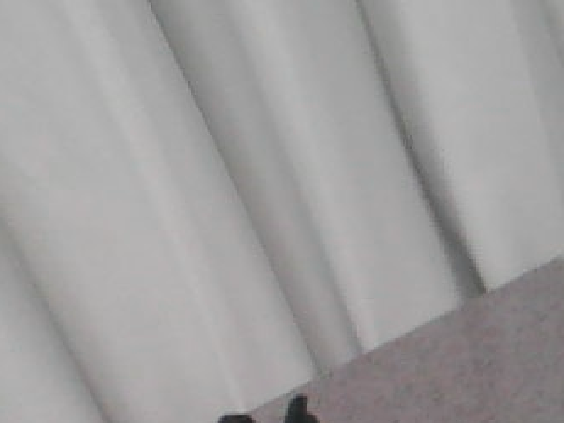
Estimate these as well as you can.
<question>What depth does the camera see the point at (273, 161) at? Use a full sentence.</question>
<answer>The distance between the lens and the point at (273, 161) is 602mm.</answer>
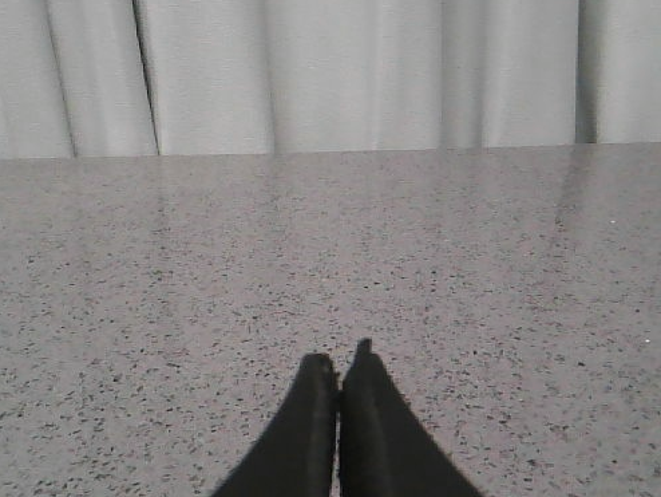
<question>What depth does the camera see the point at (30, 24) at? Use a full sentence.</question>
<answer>The distance between the lens and the point at (30, 24) is 542mm.</answer>
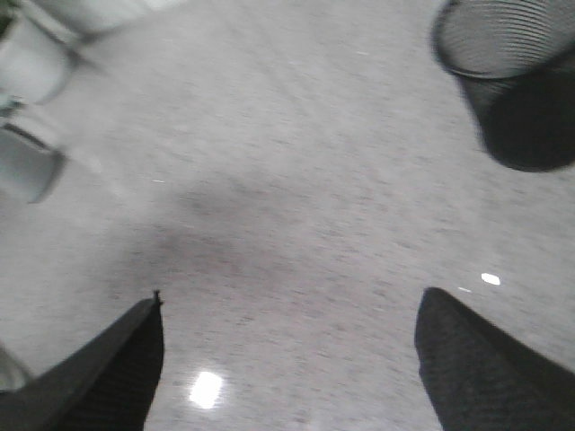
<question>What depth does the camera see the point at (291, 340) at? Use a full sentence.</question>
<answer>The distance between the lens and the point at (291, 340) is 335mm.</answer>
